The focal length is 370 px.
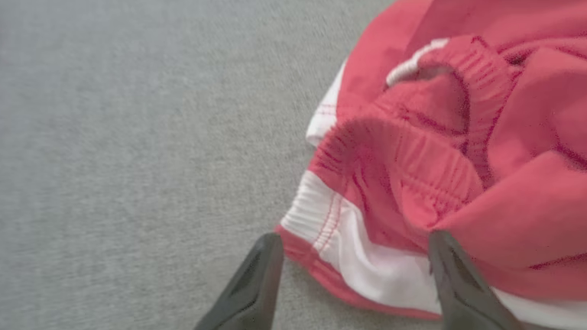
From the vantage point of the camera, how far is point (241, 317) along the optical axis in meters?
0.075

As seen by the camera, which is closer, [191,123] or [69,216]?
[69,216]

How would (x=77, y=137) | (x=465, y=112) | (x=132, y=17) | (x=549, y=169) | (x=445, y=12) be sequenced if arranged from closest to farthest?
(x=549, y=169) < (x=465, y=112) < (x=445, y=12) < (x=77, y=137) < (x=132, y=17)

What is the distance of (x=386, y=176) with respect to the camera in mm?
126

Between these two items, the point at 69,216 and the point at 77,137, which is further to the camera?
the point at 77,137

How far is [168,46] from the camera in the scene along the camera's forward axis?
0.223 metres

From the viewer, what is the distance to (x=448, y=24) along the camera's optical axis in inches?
6.22

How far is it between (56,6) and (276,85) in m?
0.147

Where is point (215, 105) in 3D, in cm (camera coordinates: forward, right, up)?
(19.4, -3.7, 2.8)

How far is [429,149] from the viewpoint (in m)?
0.115

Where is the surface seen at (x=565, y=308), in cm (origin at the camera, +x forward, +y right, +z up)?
(12.5, 10.5, -5.5)

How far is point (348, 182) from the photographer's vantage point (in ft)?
0.428

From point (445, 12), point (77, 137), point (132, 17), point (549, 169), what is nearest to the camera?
point (549, 169)

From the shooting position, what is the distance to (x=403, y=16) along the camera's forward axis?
7.76 inches

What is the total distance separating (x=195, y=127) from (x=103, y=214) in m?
0.054

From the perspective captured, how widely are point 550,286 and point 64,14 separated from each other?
0.287 meters

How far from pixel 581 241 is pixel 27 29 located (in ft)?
0.940

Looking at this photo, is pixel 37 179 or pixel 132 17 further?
pixel 132 17

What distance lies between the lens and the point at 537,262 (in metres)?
0.112

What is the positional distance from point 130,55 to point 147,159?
7.4 centimetres

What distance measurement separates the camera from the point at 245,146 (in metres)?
0.178

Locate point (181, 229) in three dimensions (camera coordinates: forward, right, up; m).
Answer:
(0.152, -0.043, -0.025)

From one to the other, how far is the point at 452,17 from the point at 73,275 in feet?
0.585
